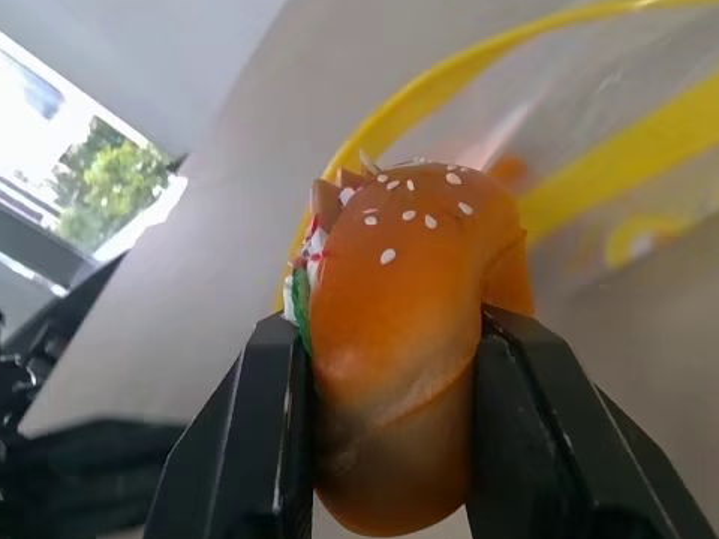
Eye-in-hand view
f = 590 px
Could you check which is nearer to the camera, point (364,440) or point (523,246)? Return JSON.

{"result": "point (364,440)"}

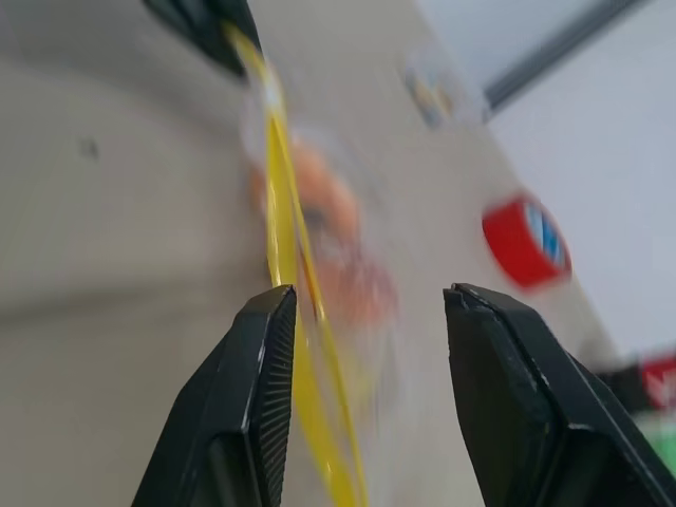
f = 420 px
Could you check which is nearer to the camera, point (367,176) or point (533,267)? Return JSON.

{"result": "point (367,176)"}

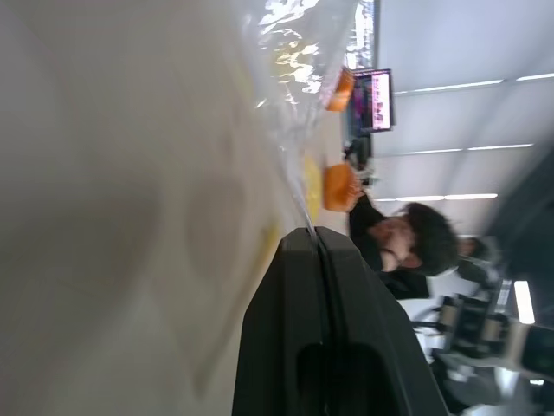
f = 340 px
Could you check which is nearer to the camera, point (204,209) or point (336,186)? Return JSON.

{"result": "point (204,209)"}

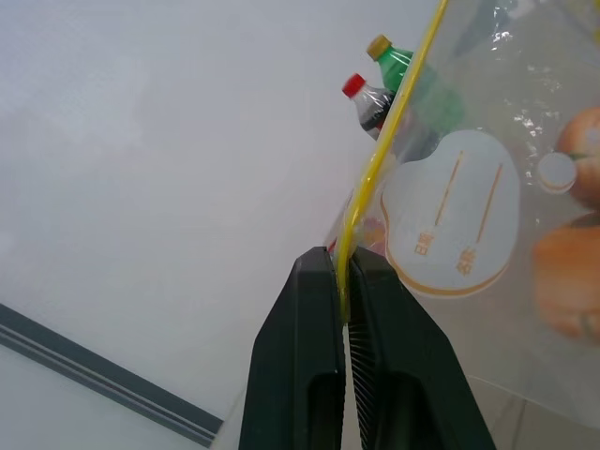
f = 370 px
Could you check which is nearer to the camera, point (78,61) or point (357,83)? Return JSON.

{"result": "point (357,83)"}

